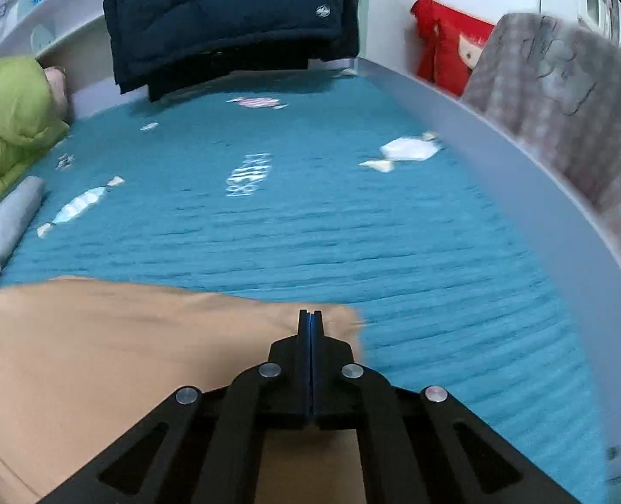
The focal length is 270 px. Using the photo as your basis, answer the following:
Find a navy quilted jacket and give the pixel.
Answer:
[222,23]

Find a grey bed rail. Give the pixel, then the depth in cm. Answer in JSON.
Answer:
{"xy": [503, 153], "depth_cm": 23.5}

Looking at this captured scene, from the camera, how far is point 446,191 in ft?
0.846

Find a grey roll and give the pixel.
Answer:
(7, 226)

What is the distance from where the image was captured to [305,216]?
231 millimetres

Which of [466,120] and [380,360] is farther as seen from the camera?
[466,120]

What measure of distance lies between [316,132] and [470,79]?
0.966 ft

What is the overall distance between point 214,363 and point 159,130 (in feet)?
1.629

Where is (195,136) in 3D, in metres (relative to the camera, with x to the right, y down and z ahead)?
(-0.192, -0.194, 0.385)

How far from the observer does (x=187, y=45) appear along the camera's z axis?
1.352 ft

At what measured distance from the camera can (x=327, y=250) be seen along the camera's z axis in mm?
202

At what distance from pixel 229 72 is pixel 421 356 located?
2.413 feet

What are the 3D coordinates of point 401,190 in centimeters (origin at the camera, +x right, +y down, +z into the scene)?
(9.3, -6.3, 25.8)

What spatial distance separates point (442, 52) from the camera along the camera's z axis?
596 mm

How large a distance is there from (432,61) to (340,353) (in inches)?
38.27

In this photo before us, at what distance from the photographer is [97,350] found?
131 millimetres

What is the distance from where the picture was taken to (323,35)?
39.3 cm

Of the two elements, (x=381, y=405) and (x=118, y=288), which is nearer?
(x=381, y=405)

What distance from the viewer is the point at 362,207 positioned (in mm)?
238

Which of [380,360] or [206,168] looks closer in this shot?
[380,360]

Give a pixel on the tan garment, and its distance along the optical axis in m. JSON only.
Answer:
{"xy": [115, 338], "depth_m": 0.138}

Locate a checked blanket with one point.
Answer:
(568, 101)
